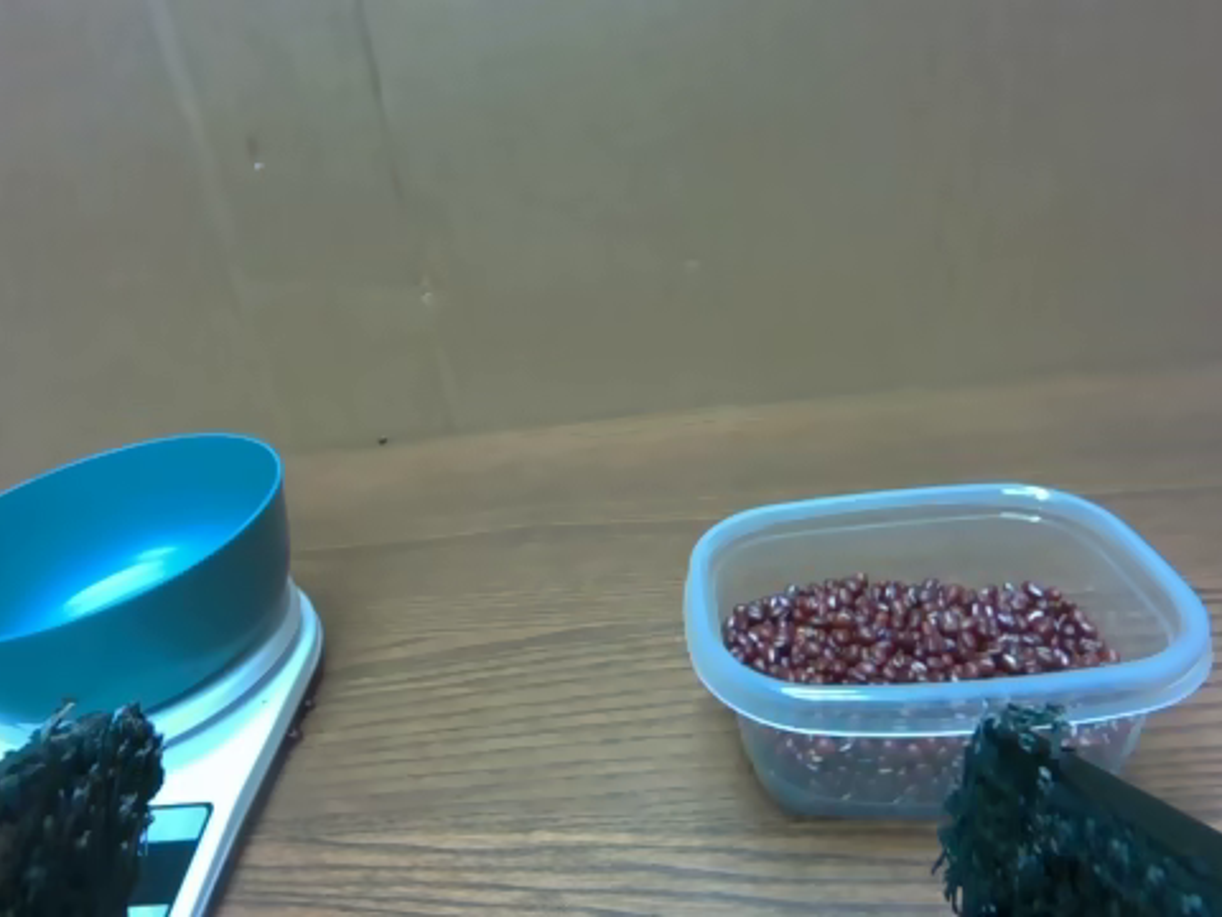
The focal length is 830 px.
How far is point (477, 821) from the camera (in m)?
0.313
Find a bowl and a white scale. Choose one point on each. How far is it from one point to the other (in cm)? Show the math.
Bowl: at (856, 747), depth ≈ 25.3 cm
White scale: at (222, 727), depth ≈ 34.5 cm
Difference in the image plane ≈ 23.4 cm
Depth difference = 34.5 - 25.3 = 9.2 cm
Straight-line distance = √(difference in the image plane² + depth difference²) = √(23.4² + 9.2²) = 25.1 cm
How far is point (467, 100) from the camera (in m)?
0.546
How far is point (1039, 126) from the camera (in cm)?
52.1
